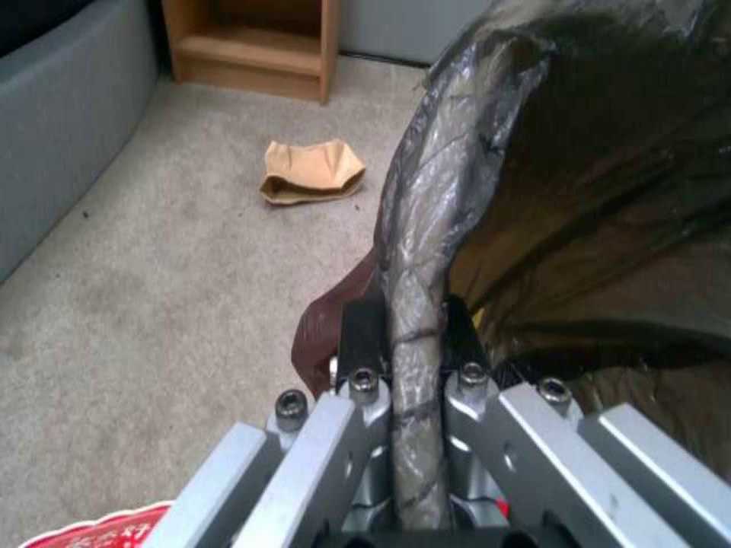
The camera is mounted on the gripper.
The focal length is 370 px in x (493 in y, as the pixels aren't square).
deeper of the spot at pixel (333, 72) and the spot at pixel (285, 209)	The spot at pixel (333, 72)
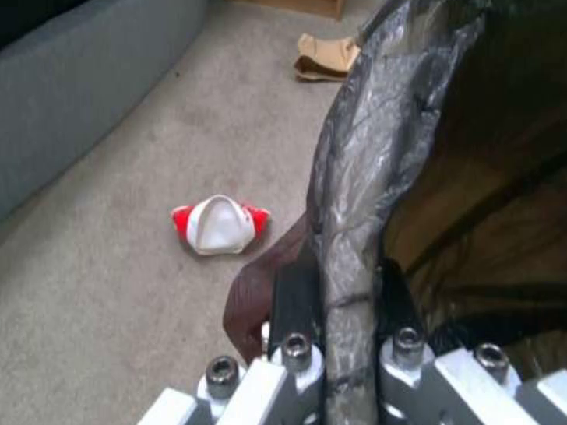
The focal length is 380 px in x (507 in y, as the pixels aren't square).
deeper of the spot at pixel (49, 216) and the spot at pixel (251, 79)	The spot at pixel (251, 79)
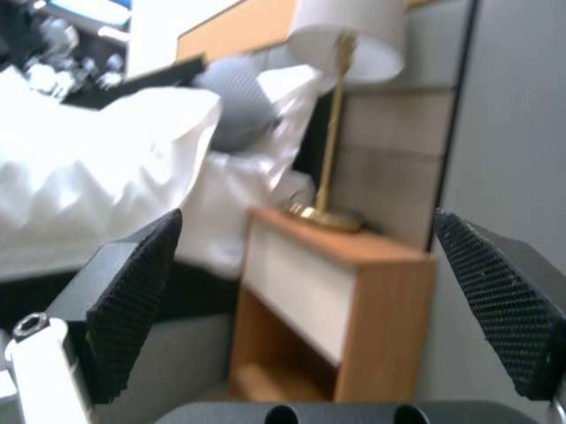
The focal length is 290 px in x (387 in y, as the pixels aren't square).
deeper of the spot at pixel (508, 390) and the spot at pixel (223, 17)	The spot at pixel (223, 17)
